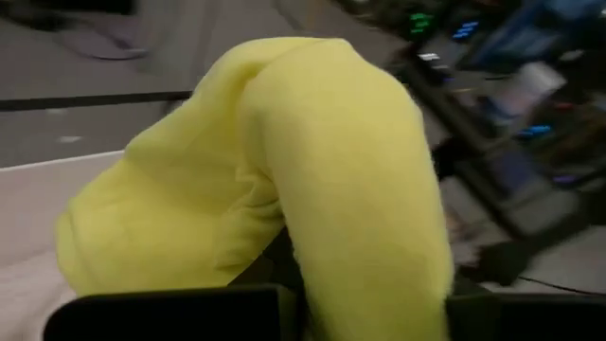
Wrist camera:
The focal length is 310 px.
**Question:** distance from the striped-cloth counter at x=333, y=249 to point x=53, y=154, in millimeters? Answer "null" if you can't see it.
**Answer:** null

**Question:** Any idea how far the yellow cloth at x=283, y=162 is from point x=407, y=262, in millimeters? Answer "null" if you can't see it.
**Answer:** ~38 mm.

